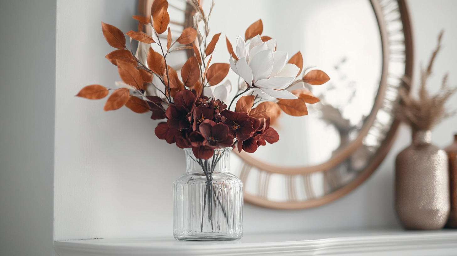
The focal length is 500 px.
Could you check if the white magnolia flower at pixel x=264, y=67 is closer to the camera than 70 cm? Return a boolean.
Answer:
false
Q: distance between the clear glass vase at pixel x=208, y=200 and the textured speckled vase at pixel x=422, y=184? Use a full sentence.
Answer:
The Euclidean distance from the clear glass vase at pixel x=208, y=200 to the textured speckled vase at pixel x=422, y=184 measures 59.2 cm.
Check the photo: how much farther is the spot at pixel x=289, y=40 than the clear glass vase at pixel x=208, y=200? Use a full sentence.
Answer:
The front-to-back separation from the clear glass vase at pixel x=208, y=200 back to the spot at pixel x=289, y=40 is 29.2 cm.
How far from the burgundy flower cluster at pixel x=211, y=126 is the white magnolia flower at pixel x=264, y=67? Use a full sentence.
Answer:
As the crow flies, the white magnolia flower at pixel x=264, y=67 to the burgundy flower cluster at pixel x=211, y=126 is 15.0 cm.
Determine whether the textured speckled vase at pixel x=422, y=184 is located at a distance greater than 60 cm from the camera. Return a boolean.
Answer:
true
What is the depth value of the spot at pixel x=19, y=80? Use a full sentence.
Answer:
The spot at pixel x=19, y=80 is at a depth of 113.1 cm.
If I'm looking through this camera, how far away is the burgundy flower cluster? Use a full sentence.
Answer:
From the viewpoint of this photo, the burgundy flower cluster is 93.8 cm away.
